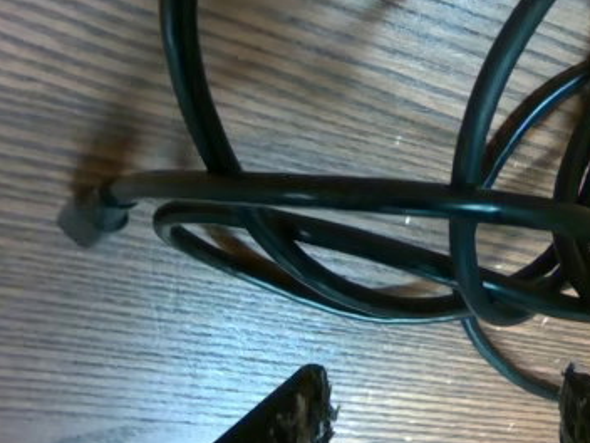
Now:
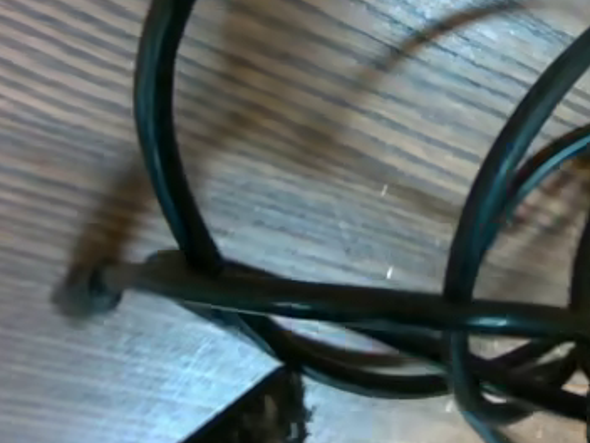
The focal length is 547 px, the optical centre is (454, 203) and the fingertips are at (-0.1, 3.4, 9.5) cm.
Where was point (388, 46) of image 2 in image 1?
[388, 2]
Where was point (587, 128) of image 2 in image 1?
[575, 69]
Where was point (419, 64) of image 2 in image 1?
[421, 18]
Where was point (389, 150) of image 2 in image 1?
[399, 102]
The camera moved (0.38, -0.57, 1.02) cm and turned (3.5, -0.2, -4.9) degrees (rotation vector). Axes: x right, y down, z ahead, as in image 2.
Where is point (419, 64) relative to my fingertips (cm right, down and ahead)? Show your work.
Same point in image 1: (421, 18)
Lens distortion: small
Corrected for the turn = (421, 18) rotated by (-3.5, 0.2, 4.9) degrees = (438, 53)
Parallax in x = 438 − 419 = 19 px
Pixels from centre = 438 − 454 = -16 px
Depth = (focal length × move right − pixels from centre × move ahead) / parallax = (547 × 0.38 − (-16) × 1.02) / 19 = (207.86 − (-16.32)) / 19 = 224.18 / 19 = 11.8 cm
Right of the camera = (x − centre x) × depth / focal length = (419 − 454) × 11.8 / 547 = -0.8 cm
Down from the camera = (y − centre y) × depth / focal length = (64 − 203) × 11.8 / 547 = -3.0 cm
From the fingertips = (right, down, depth) − fingertips = (-0.8, -3.0, 11.8) − (-0.1, 3.4, 9.5) = (-0.7, -6.4, 2.3) cm
Between the fingers? no
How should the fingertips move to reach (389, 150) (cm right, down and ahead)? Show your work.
Same point in image 1: (399, 102)
Lens distortion: small
Corrected for the turn = (399, 102) rotated by (-3.5, 0.2, 4.9) degrees = (409, 132)
Parallax in x = 409 − 389 = 20 px
Pixels from centre = 409 − 454 = -45 px
Depth = (focal length × move right − pixels from centre × move ahead) / parallax = (547 × 0.38 − (-45) × 1.02) / 20 = (207.86 − (-45.9)) / 20 = 253.76 / 20 = 12.7 cm
Right of the camera = (x − centre x) × depth / focal length = (389 − 454) × 12.7 / 547 = -1.5 cm
Down from the camera = (y − centre y) × depth / focal length = (150 − 203) × 12.7 / 547 = -1.2 cm
From the fingertips = (right, down, depth) − fingertips = (-1.5, -1.2, 12.7) − (-0.1, 3.4, 9.5) = (-1.4, -4.6, 3.2) cm
Between the fingers? no
